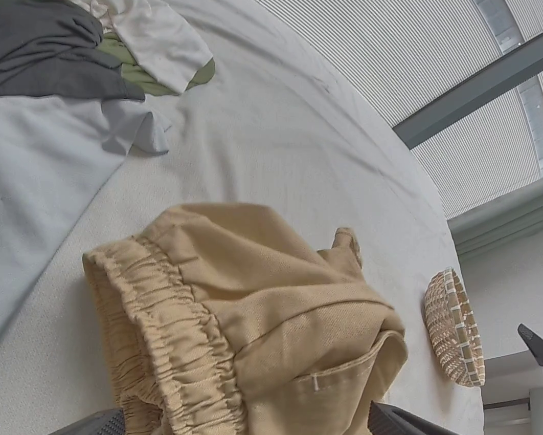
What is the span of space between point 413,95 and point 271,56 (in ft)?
3.463

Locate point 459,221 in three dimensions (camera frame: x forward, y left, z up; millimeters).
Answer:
(1607, -1256, 28)

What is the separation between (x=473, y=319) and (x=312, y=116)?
25.44 inches

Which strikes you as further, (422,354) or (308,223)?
(422,354)

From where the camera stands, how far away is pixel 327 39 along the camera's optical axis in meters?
1.127

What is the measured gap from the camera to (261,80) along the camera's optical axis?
488 millimetres

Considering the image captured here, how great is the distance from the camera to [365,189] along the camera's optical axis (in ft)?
1.869

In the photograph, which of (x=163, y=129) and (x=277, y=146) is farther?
(x=277, y=146)

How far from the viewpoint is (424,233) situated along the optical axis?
0.797m

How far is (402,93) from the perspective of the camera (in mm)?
1293

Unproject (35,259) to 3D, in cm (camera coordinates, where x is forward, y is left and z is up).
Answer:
(13.1, 15.2, -2.0)

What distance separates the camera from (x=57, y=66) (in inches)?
7.09

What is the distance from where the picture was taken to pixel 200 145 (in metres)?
0.297

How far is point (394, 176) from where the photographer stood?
804 millimetres

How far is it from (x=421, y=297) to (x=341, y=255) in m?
0.385

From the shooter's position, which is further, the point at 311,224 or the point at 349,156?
the point at 349,156

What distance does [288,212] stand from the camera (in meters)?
0.345

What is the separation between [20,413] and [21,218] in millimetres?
125

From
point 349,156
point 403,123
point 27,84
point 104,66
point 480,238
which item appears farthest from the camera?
point 480,238

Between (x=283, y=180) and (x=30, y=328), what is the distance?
1.071 feet

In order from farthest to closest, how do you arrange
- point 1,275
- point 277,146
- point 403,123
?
point 403,123
point 277,146
point 1,275

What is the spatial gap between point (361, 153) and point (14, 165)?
0.668m

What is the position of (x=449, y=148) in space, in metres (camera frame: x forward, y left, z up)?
(1.373, -0.997, 0.425)
